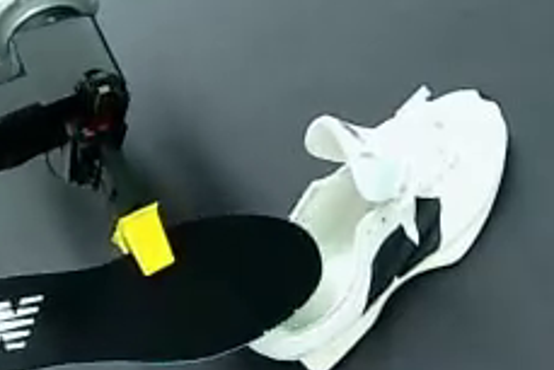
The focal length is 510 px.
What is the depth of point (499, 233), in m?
0.422
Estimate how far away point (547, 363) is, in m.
0.374
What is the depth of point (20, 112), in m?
0.261
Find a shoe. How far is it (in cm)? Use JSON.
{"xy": [405, 204], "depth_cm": 36.7}
